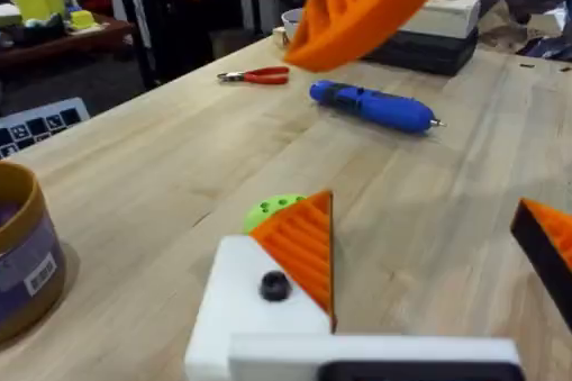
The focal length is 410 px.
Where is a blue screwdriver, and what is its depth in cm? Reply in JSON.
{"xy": [395, 111], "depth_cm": 58.1}
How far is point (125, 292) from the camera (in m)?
0.364
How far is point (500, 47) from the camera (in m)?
1.431
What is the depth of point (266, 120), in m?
0.634
